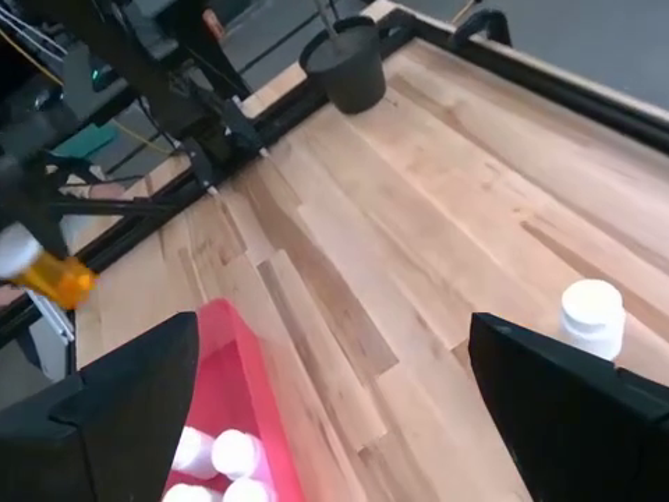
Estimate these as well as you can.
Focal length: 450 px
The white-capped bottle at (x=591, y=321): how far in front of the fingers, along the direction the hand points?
around 17.9 cm
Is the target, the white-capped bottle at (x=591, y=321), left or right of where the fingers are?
right
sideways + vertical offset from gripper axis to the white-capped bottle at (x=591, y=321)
right: 19.3 cm and down: 9.9 cm
